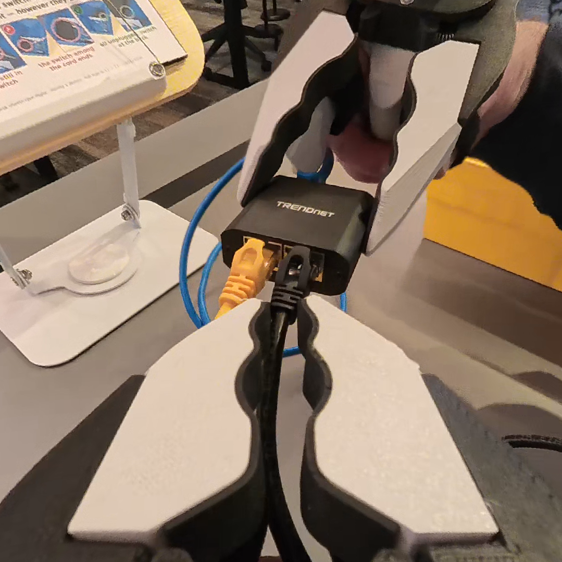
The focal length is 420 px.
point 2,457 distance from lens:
0.31 metres
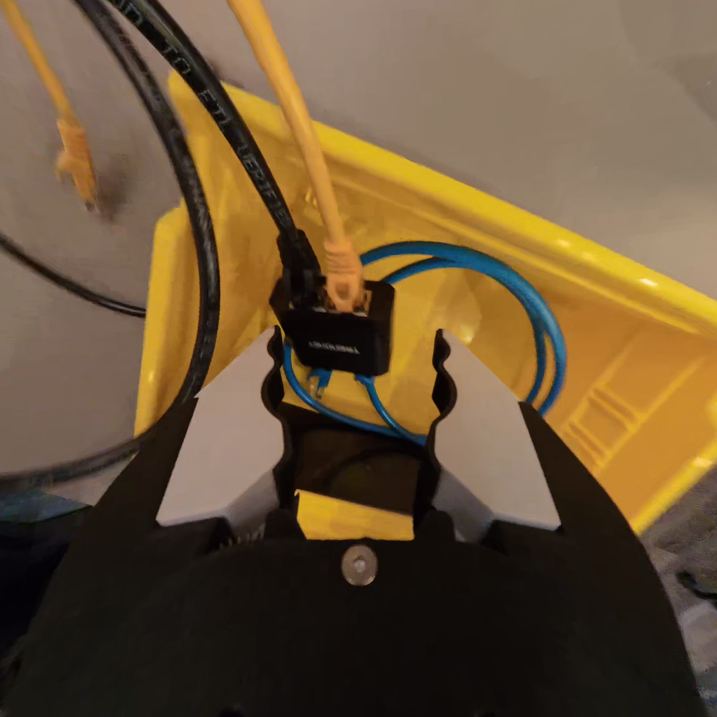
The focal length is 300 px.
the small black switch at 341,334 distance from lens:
0.13 metres
